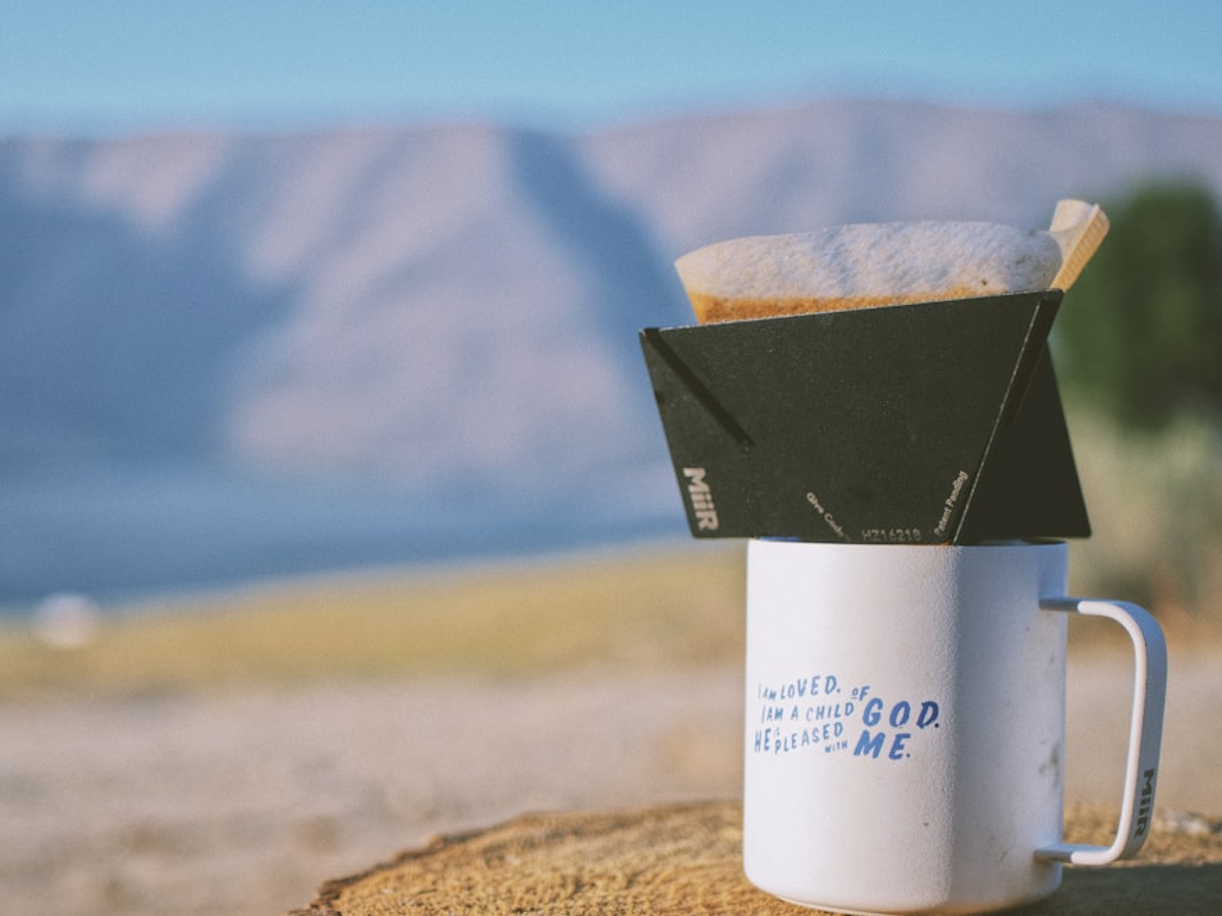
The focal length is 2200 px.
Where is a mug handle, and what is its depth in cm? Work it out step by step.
Location: (1136, 734)
Edges: (1115, 861), (1133, 604)
Span in pixels = sqrt((1133 - 1115)^2 + (861 - 604)^2) = 258 px
Real span: about 6.9 cm
Distance = focal length * real span / span in pixels = 2200 * 6.9 / 258 = 58.8 cm
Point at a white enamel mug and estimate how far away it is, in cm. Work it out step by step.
Location: (923, 725)
Edges: (749, 721), (1158, 731)
Span in pixels = sqrt((1158 - 749)^2 + (731 - 721)^2) = 409 px
Real span: about 11.0 cm
Distance = focal length * real span / span in pixels = 2200 * 11.0 / 409 = 59.2 cm
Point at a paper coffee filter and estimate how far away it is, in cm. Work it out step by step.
Location: (885, 263)
Edges: (684, 284), (1098, 240)
Span in pixels = sqrt((1098 - 684)^2 + (284 - 240)^2) = 416 px
Real span: about 11.2 cm
Distance = focal length * real span / span in pixels = 2200 * 11.2 / 416 = 59.2 cm
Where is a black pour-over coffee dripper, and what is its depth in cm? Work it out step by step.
Location: (870, 426)
Edges: (659, 412), (1069, 435)
Span in pixels = sqrt((1069 - 659)^2 + (435 - 412)^2) = 411 px
Real span: about 11.1 cm
Distance = focal length * real span / span in pixels = 2200 * 11.1 / 411 = 59.4 cm
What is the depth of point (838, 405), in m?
0.593
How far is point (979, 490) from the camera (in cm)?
58.5
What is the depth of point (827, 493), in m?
0.601
